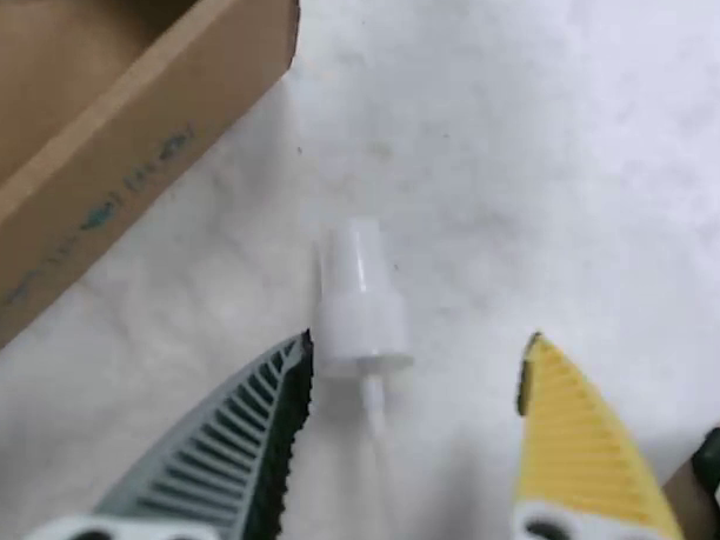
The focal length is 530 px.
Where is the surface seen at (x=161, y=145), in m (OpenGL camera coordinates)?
(-0.045, 0.028, -0.120)

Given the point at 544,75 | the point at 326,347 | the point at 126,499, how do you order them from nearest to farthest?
the point at 126,499, the point at 326,347, the point at 544,75

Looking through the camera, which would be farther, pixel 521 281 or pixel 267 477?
pixel 521 281

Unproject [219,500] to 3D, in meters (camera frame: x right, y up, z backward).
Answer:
(-0.021, -0.035, -0.081)

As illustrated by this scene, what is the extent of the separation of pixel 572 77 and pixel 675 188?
0.05 metres

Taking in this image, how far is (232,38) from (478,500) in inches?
5.31

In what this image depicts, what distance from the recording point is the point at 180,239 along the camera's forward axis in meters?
0.15

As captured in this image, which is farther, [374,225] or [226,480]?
[374,225]

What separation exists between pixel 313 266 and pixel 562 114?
9.7 centimetres

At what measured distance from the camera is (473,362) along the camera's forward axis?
15.7 cm

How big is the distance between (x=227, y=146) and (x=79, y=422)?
0.277 ft

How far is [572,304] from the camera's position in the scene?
166 mm

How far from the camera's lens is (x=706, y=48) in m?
0.19

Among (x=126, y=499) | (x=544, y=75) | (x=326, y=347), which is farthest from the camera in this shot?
(x=544, y=75)

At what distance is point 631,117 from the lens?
18.0cm

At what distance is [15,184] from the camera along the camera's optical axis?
90 millimetres

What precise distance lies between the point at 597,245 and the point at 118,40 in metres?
0.16

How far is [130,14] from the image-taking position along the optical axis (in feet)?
0.49

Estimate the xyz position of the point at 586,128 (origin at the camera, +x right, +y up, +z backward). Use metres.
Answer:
(0.075, 0.047, -0.176)

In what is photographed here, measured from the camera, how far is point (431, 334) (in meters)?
0.16

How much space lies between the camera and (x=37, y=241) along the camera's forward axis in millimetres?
105

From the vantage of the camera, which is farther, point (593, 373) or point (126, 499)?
point (593, 373)

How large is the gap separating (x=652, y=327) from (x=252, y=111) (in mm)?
141
